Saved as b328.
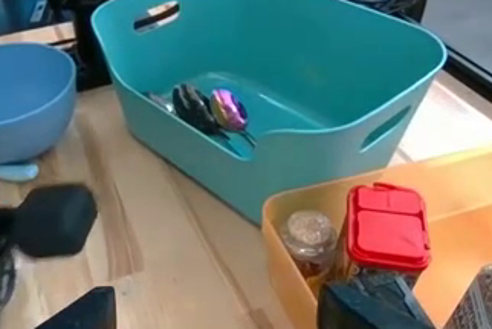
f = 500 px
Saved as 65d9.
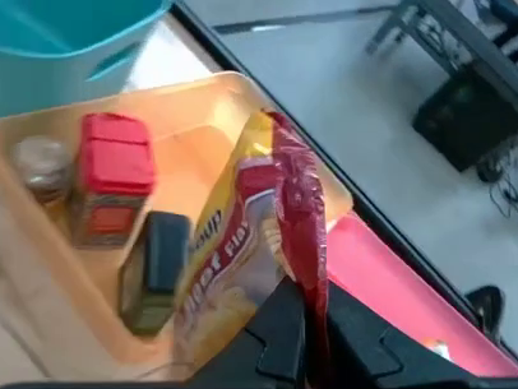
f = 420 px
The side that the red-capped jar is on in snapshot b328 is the right.
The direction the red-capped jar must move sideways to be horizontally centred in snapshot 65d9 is right.
